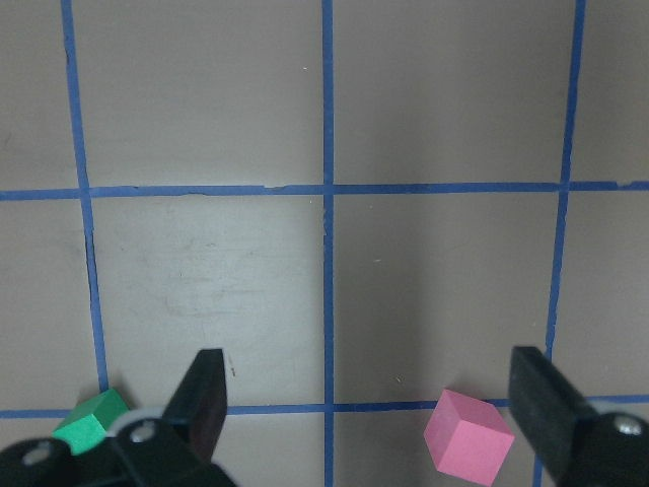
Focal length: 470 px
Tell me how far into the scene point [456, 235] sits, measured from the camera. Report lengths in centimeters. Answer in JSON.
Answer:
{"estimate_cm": 48.7}
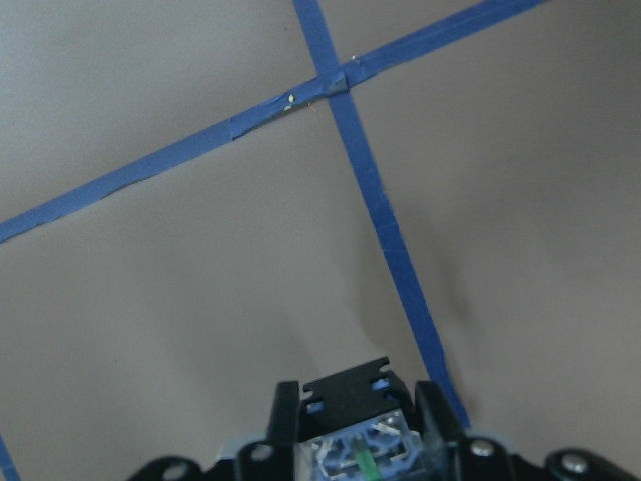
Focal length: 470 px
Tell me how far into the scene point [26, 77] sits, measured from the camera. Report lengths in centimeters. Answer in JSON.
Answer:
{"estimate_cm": 21.8}
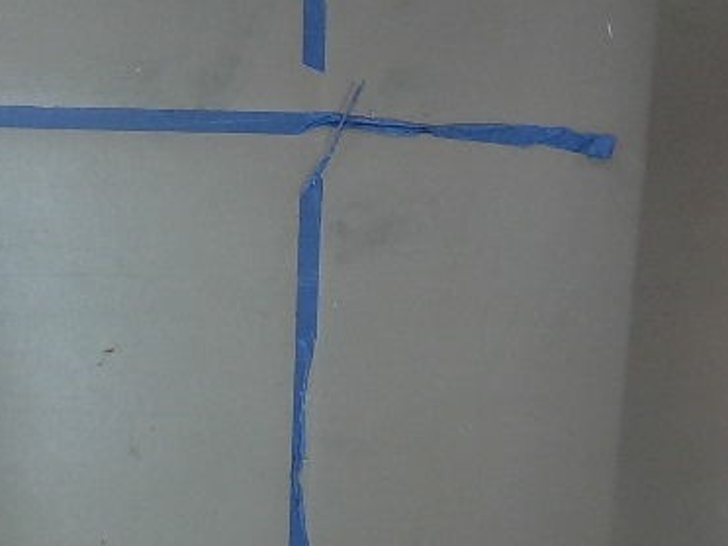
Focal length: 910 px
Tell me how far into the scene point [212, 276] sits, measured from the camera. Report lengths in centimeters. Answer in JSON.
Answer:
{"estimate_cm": 41.8}
